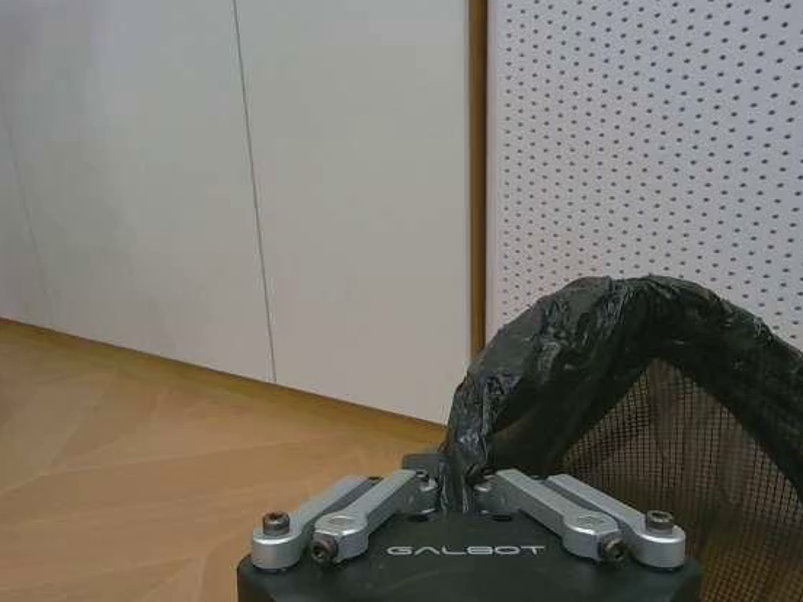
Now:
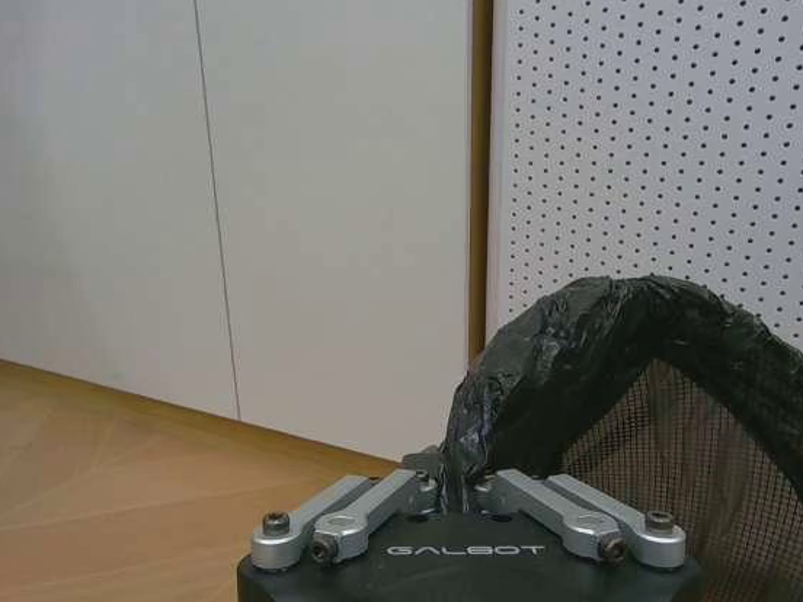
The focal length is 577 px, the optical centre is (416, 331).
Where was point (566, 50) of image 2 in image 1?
[561, 39]
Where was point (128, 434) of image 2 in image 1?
[173, 395]
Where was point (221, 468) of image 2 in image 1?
[256, 424]
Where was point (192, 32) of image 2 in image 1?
[230, 28]
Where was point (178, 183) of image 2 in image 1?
[217, 165]
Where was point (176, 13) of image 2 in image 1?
[216, 11]
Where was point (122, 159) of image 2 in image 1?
[168, 144]
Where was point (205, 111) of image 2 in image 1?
[242, 99]
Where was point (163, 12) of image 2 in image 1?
[204, 10]
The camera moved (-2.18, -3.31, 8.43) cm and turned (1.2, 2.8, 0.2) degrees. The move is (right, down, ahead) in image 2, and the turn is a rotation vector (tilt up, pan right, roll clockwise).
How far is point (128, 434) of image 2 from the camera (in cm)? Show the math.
Match in image 1: (173, 395)
Lens distortion: small
Corrected for the turn = (173, 395) rotated by (-1.2, -2.8, -0.2) degrees = (139, 410)
Disparity in y = 410 - 434 = -24 px
Pixels from centre = 410 - 331 = 79 px
Depth = (focal length * move down - pixels from centre * move ahead) / disparity = (577 * (-3.31) - 79 * 8.43) / (-24) = (-1909.87 - 665.97) / (-24) = -2575.84 / (-24) = 107.3 cm
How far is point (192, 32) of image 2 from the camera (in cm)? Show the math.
Match in image 1: (230, 28)
Lens distortion: small
Corrected for the turn = (230, 28) rotated by (-1.2, -2.8, -0.2) degrees = (200, 39)
Disparity in x = 200 - 192 = 8 px, too small to triangulate
Depth: about 78.8 cm
